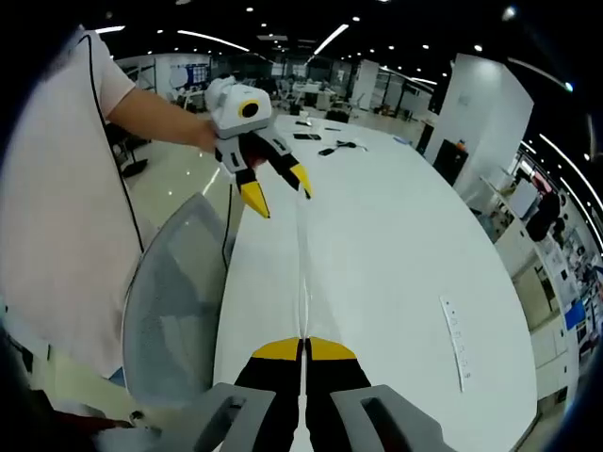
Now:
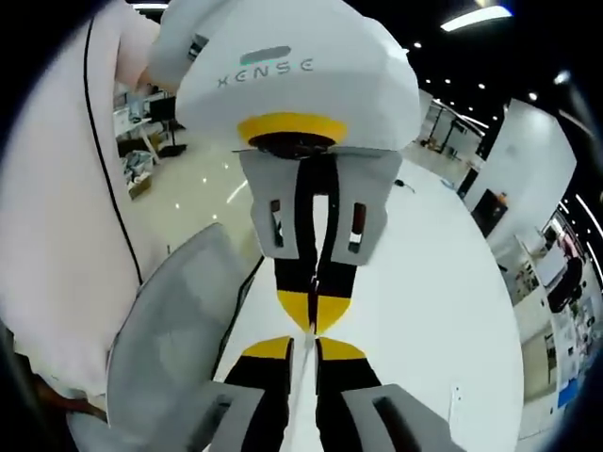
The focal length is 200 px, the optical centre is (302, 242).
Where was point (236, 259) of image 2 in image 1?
[219, 223]
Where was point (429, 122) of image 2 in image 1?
[379, 90]
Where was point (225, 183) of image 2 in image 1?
[194, 184]
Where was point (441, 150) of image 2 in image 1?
[395, 114]
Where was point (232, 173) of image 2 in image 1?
[197, 176]
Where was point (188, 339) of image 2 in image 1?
[189, 294]
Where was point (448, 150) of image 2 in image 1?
[402, 113]
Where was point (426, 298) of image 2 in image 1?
[391, 230]
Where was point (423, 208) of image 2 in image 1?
[377, 162]
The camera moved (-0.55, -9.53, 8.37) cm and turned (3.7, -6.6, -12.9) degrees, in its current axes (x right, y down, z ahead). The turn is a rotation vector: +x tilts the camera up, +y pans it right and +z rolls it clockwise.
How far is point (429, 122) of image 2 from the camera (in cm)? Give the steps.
Match in image 1: (379, 90)
Lens distortion: too large to triangulate
Estimated depth: about 429.6 cm
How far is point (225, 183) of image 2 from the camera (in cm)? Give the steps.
Match in image 1: (194, 184)
Lens distortion: too large to triangulate
Estimated depth: about 220.4 cm
